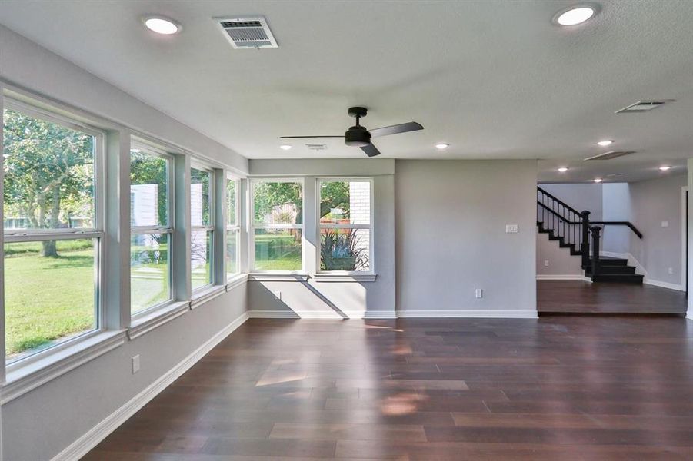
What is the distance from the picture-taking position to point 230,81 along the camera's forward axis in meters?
2.52

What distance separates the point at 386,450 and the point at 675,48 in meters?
2.87

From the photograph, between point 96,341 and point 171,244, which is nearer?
point 96,341

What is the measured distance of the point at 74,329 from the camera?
2510 millimetres

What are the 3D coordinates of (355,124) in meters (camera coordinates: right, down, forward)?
(0.08, -0.96, 3.42)

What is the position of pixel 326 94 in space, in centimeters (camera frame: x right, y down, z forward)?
(-15, -101, 278)

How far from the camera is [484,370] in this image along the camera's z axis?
3.63 m

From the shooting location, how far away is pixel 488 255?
18.6ft

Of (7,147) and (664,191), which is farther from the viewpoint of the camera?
(664,191)

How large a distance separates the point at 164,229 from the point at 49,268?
1.32 metres

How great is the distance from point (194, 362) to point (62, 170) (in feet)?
7.50

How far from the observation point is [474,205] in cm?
569

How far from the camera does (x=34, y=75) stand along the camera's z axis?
200cm

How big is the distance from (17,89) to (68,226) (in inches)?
34.5

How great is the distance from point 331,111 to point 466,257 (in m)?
3.46

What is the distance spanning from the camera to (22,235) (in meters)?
2.10

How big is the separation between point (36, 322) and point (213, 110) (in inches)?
77.5

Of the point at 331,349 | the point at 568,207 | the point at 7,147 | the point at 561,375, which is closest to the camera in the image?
the point at 7,147

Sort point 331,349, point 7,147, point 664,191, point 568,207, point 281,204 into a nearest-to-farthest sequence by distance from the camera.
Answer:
point 7,147 → point 331,349 → point 281,204 → point 664,191 → point 568,207

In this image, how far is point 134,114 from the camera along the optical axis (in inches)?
113

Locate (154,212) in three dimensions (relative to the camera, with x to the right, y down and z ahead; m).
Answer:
(-1.76, -0.17, 3.46)

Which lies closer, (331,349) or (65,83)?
(65,83)

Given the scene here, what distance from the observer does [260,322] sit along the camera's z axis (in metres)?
5.48
